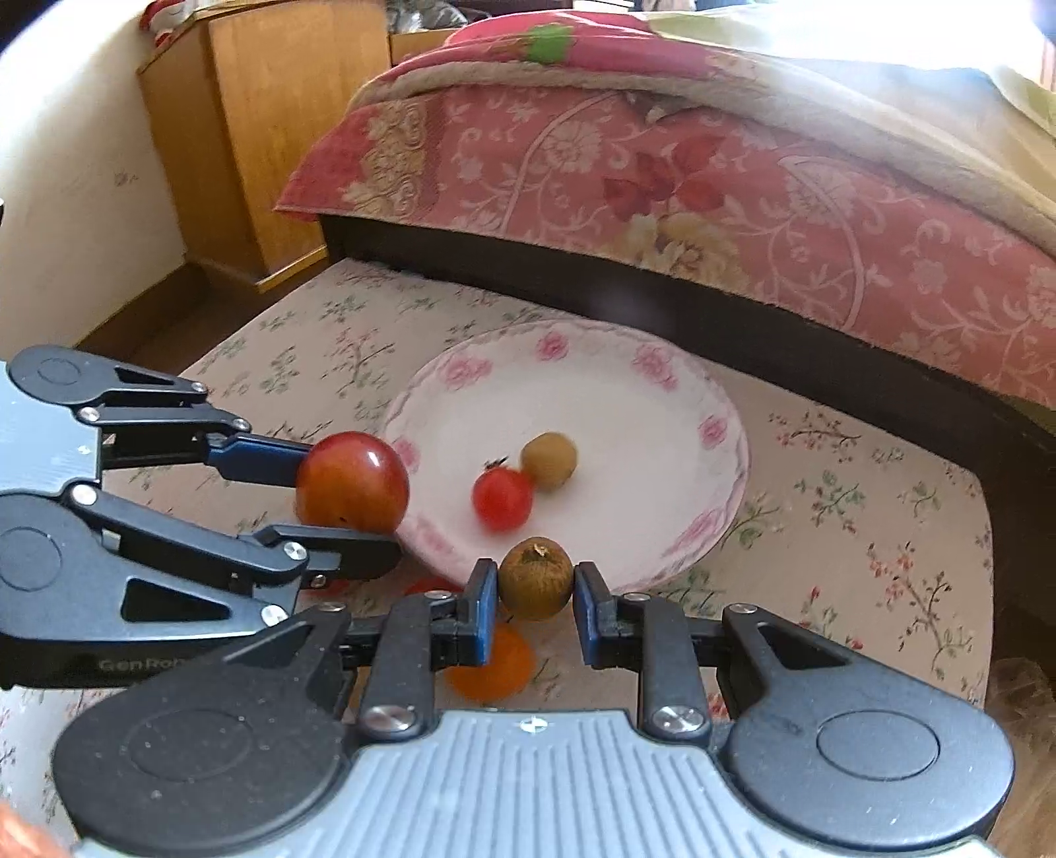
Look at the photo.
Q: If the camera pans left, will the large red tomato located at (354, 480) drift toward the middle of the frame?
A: yes
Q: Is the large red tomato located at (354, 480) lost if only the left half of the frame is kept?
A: no
